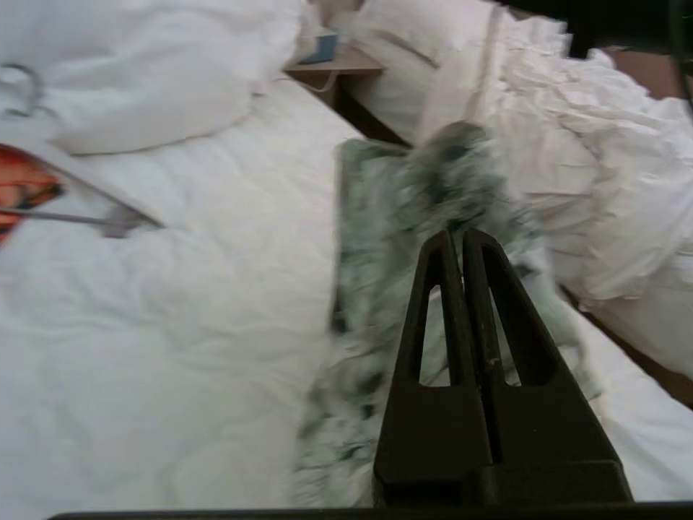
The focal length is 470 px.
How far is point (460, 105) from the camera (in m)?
1.38
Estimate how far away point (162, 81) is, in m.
0.78
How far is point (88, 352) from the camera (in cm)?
51.9
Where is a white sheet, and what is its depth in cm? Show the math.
Pixel: (389, 92)
Edge pixels: (368, 110), (404, 48)
Span in pixels = √((404 - 368)² + (110 - 48)²) = 72 px
Real span ≈ 26.0 cm
Depth = focal length · real span / span in pixels = 470 · 26.0 / 72 = 169.7 cm
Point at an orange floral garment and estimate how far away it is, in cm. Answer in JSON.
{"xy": [1, 179], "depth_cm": 65.6}
